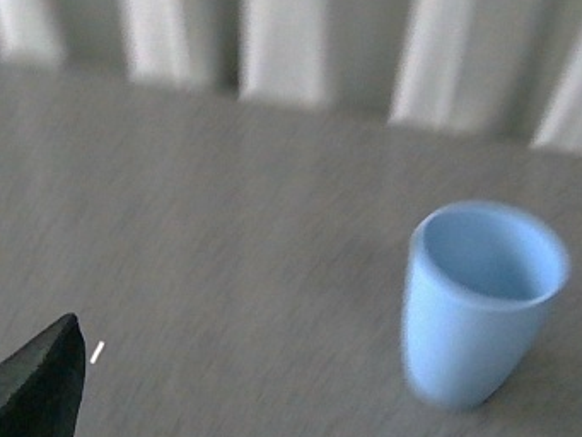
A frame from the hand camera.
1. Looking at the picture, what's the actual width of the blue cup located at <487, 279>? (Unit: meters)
0.071 m
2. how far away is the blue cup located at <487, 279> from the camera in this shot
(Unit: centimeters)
40.5 cm
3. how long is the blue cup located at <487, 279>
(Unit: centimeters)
12.3 cm
